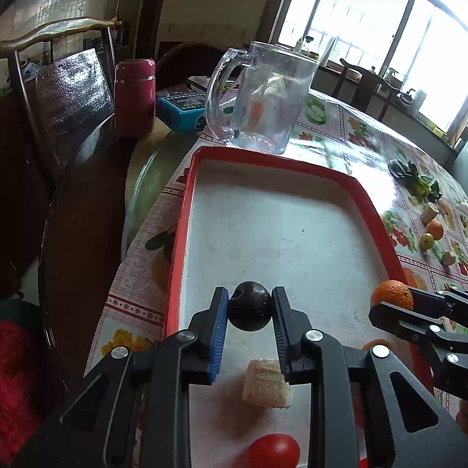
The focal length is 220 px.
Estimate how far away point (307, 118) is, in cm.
37.0
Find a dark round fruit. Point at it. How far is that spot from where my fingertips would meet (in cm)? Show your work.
Where the fingertips would meet: at (248, 294), depth ~ 13.1 cm
Dark round fruit: at (250, 306), depth ~ 11.2 cm
Forward = object depth - fingertip depth = 11.2 - 13.1 = -1.9 cm
Right of the fingertips ~ 0.1 cm
Down from the fingertips ~ 0.2 cm
Straight-line distance = sqrt(forward**2 + right**2 + down**2) = sqrt((-1.9)**2 + 0.1**2 + 0.2**2) = 1.9 cm
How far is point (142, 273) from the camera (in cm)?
15.4
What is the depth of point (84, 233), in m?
0.189
